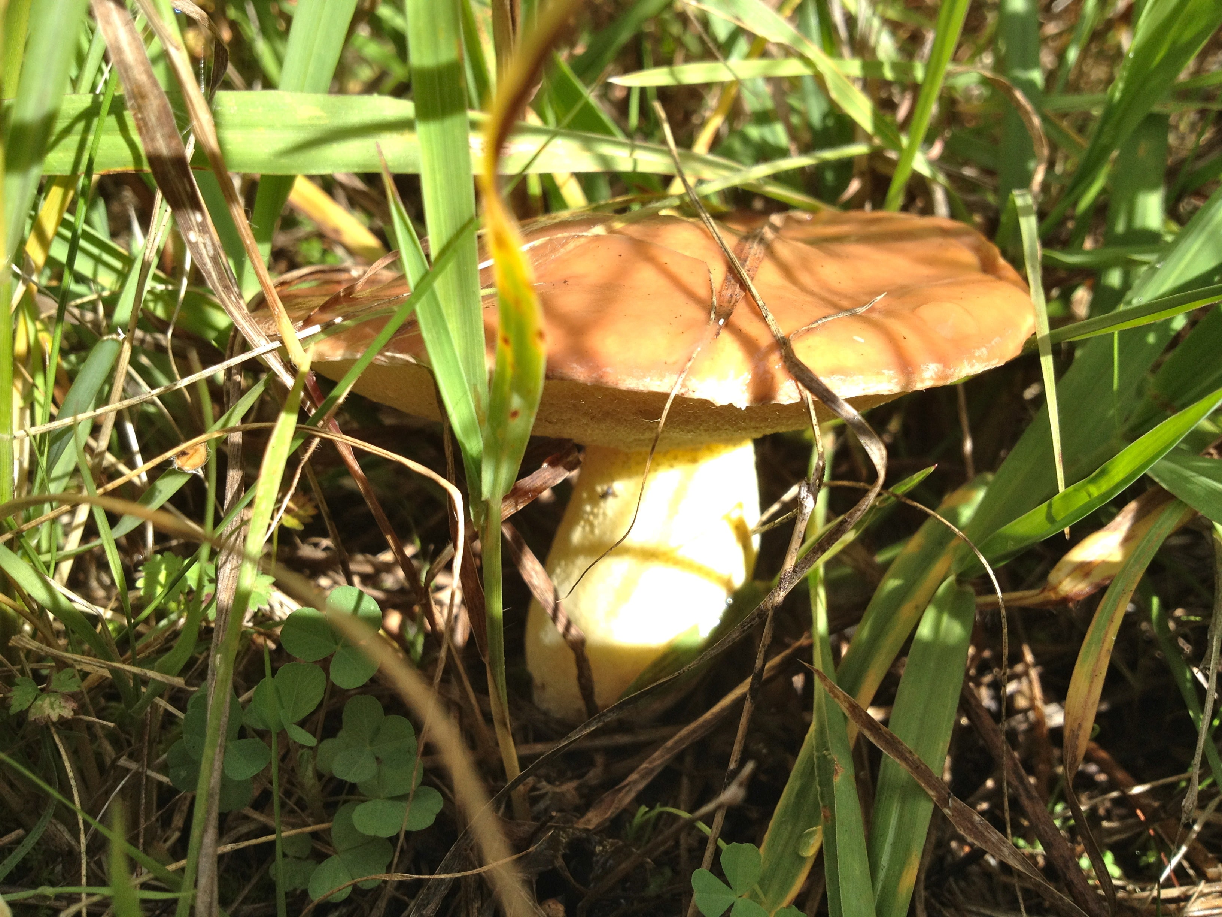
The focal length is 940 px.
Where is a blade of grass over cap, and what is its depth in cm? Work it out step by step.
Location: (1040, 320)
Edges: (1023, 188), (1062, 489)
Span in pixels = sqrt((1062 - 1023)^2 + (489 - 188)^2) = 304 px
True span ≈ 4.3 cm
Distance = focal length * true span / span in pixels = 940 * 4.3 / 304 = 13.3 cm
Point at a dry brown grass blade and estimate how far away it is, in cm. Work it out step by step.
Location: (677, 745)
Edges: (577, 825), (809, 637)
Span in pixels = sqrt((809 - 577)^2 + (825 - 637)^2) = 299 px
True span ≈ 4.2 cm
Distance = focal length * true span / span in pixels = 940 * 4.2 / 299 = 13.2 cm
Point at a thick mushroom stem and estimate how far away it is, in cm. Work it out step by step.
Location: (646, 565)
Edges: (540, 704), (748, 440)
Span in pixels = sqrt((748 - 540)^2 + (704 - 440)^2) = 336 px
True span ≈ 5.1 cm
Distance = focal length * true span / span in pixels = 940 * 5.1 / 336 = 14.3 cm
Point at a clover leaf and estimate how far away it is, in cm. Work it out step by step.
Location: (232, 758)
Edges: (185, 716), (251, 796)
Span in pixels = sqrt((251 - 185)^2 + (796 - 716)^2) = 104 px
True span ≈ 1.3 cm
Distance = focal length * true span / span in pixels = 940 * 1.3 / 104 = 11.8 cm
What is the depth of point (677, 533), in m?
0.143
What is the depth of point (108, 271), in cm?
15.1
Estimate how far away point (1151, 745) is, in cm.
15.0
